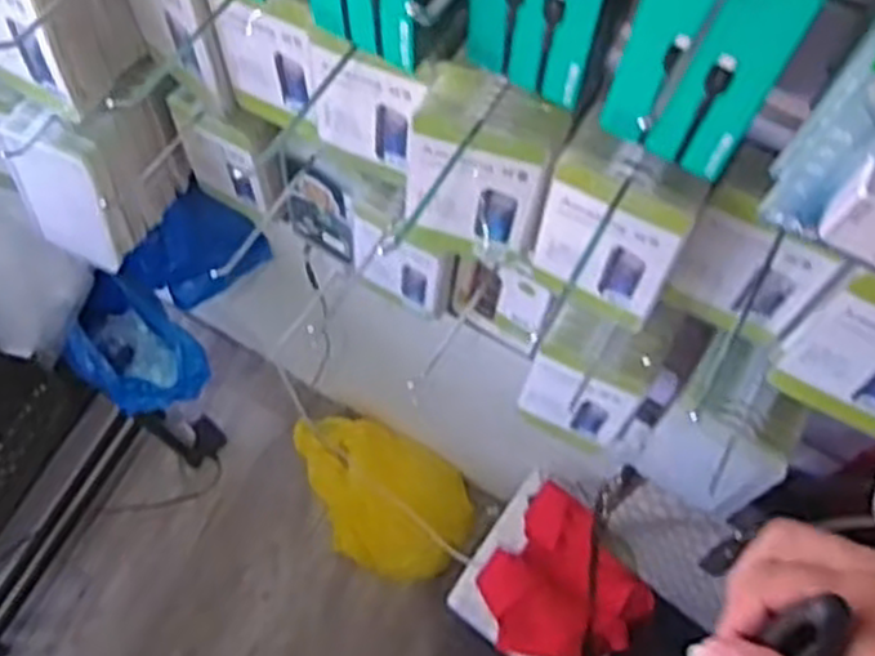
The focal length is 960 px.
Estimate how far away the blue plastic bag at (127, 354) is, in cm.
122.1
